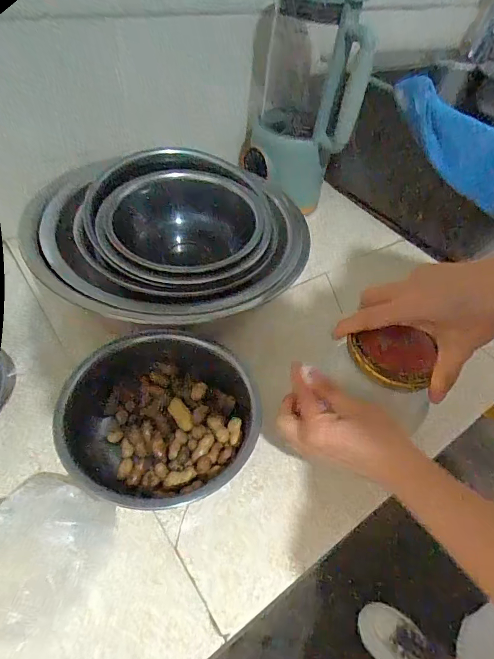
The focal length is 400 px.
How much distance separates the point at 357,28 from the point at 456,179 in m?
0.270

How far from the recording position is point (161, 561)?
354mm

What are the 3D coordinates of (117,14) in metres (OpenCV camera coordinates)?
(-0.181, -0.440, 0.564)

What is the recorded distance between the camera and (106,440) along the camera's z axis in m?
0.418

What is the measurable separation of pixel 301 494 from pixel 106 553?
0.614ft

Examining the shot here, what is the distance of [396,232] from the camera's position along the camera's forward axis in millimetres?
745

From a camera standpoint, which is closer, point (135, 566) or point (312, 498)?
point (135, 566)

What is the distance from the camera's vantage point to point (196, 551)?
36.3 centimetres

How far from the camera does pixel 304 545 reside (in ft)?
1.236

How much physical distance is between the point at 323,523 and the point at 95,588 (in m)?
0.209

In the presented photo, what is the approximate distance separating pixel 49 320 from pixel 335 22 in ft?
1.795

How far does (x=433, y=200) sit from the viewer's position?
680 mm

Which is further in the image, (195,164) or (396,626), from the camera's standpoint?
(396,626)

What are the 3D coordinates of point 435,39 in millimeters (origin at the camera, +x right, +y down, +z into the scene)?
(407, -626, 871)

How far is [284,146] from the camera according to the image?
2.212 feet

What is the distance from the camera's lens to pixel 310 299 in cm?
65.7

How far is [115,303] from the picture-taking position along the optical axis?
435 mm

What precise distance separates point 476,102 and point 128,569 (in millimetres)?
1141

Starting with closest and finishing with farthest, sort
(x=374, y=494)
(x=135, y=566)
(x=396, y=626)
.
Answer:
(x=135, y=566) → (x=374, y=494) → (x=396, y=626)

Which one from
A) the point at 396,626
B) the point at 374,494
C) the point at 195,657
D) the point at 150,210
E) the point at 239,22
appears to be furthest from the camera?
the point at 396,626

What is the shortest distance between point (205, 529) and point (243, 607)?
7.0 cm

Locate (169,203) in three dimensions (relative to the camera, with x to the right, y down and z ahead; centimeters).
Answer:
(-10.4, -17.0, 54.3)

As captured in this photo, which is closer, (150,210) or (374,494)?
(374,494)
